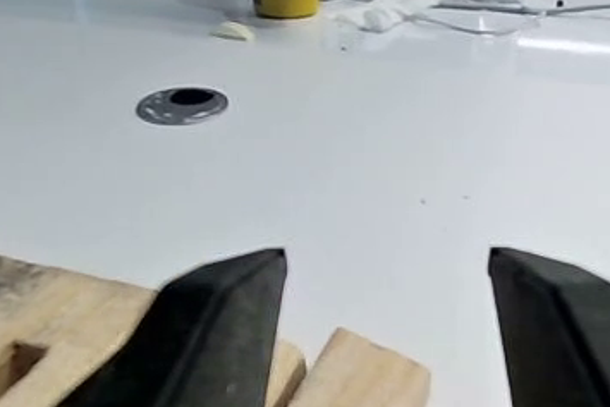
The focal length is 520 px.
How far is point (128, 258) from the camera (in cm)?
23.1
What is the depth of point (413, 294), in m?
0.218
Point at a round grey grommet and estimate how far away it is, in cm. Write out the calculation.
Pixel: (183, 105)
Opposite edges: (138, 106), (227, 106)
Span in pixels = 227 − 138 = 89 px
True span ≈ 5.9 cm
Distance from the camera = focal length × true span / span in pixels = 520 × 5.9 / 89 = 34.5 cm
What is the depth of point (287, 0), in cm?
54.0
